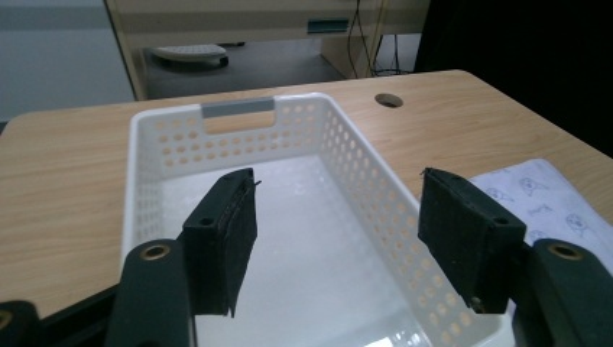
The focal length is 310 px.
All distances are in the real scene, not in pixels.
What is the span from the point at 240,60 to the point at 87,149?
171.6 centimetres

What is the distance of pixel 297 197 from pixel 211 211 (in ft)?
0.894

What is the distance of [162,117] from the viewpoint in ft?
1.021

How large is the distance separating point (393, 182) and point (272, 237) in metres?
0.127

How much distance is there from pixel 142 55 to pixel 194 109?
1.681m

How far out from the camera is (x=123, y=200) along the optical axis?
325 mm

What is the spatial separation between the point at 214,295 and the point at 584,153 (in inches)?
23.58

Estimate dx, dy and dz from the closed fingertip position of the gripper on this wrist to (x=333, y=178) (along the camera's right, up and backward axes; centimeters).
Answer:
(2.2, 0.0, -25.9)

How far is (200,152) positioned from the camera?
348 mm

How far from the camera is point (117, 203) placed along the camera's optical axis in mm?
322

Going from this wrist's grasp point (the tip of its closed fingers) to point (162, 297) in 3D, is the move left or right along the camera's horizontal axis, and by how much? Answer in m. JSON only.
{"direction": "left", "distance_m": 0.036}

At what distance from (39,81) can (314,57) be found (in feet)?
4.833

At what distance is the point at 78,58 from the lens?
1.149 m

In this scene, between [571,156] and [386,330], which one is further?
[571,156]

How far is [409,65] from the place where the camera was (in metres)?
1.856

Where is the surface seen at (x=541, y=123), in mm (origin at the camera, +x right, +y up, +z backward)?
(403, 84, -529)

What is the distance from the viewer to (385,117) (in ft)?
1.622

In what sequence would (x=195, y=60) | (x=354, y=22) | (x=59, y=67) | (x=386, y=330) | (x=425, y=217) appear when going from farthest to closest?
(x=195, y=60)
(x=354, y=22)
(x=59, y=67)
(x=386, y=330)
(x=425, y=217)

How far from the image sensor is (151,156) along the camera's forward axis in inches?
12.52

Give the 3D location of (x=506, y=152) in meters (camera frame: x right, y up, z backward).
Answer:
(0.294, 0.030, -0.453)

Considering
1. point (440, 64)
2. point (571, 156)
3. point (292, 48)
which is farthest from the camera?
point (292, 48)

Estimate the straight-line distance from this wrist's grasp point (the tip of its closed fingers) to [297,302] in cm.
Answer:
17.9

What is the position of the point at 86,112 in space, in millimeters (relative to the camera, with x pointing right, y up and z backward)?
(-308, 85, -436)

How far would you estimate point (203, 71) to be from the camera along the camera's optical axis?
70.75 inches

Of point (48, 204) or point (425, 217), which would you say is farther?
point (48, 204)

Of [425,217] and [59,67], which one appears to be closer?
[425,217]

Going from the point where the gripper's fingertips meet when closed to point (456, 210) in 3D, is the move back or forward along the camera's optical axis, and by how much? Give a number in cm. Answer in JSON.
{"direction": "back", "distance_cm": 2.9}
